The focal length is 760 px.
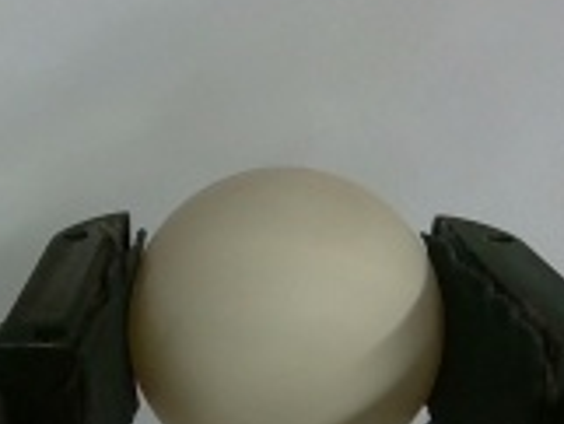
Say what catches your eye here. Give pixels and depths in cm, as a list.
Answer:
- cream ball [285, 324]: 8.4 cm

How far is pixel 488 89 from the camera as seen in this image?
0.25 meters

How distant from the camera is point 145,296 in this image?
91 mm

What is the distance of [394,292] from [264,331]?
0.02 m

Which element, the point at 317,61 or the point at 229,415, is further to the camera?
the point at 317,61

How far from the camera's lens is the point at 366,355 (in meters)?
0.09

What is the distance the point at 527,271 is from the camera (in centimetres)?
8.9

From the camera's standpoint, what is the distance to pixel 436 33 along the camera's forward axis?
0.828ft

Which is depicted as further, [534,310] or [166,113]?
[166,113]

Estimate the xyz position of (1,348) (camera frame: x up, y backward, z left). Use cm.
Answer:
(-1.3, -7.1, 2.7)

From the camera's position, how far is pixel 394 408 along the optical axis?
9.0 cm

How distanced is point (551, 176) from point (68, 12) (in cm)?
15.7

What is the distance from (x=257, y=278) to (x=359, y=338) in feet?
0.04

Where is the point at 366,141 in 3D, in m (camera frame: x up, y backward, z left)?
(0.021, -0.236, -0.025)

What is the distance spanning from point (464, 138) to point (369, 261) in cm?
16.2

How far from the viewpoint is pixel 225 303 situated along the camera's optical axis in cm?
8.5

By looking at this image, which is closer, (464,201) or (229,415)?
(229,415)

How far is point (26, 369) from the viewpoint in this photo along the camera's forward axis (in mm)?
71
